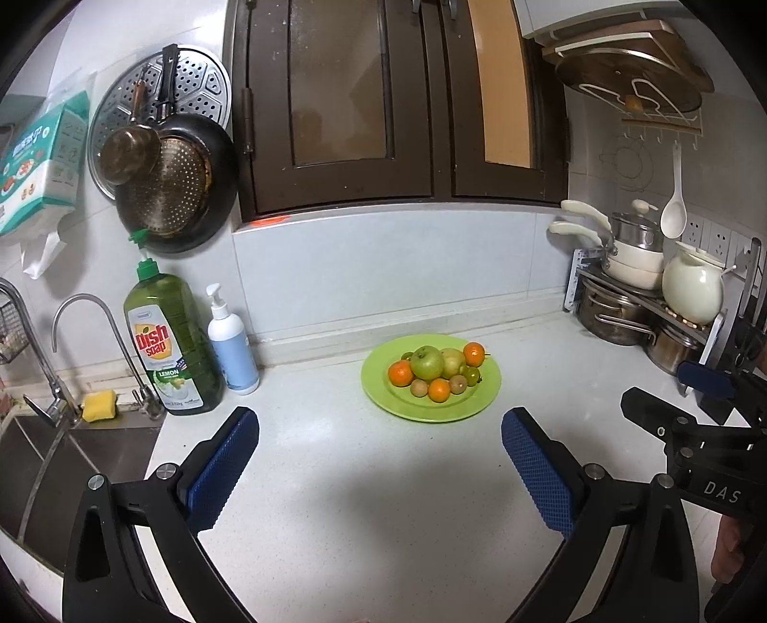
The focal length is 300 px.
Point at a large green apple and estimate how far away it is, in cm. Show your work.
Pixel: (427, 364)
Edge pixels: (419, 347), (435, 378)
Size in pixels = √((435 - 419)² + (378 - 347)²) = 35 px
True size ≈ 5.0 cm
Depth = focal length × true size / size in pixels = 300 × 5.0 / 35 = 42.9 cm
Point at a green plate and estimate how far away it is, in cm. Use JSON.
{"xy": [398, 401], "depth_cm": 41.3}
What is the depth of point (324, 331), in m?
0.539
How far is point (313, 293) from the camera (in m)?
0.503
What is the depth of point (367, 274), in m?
0.513
